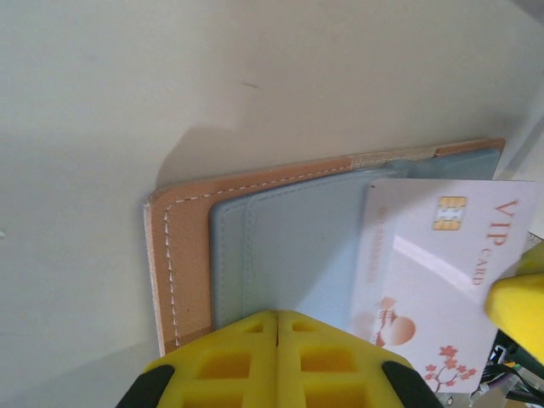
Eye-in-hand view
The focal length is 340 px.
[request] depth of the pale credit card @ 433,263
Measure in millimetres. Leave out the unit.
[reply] 111
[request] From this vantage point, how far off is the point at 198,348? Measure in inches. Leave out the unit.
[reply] 2.8
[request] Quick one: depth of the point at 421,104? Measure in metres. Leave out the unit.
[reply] 0.110
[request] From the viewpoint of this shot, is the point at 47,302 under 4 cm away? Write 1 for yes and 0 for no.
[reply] 0
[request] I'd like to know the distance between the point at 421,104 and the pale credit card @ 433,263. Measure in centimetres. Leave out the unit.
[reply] 5.3
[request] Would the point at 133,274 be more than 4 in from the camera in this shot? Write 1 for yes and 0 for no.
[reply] 0
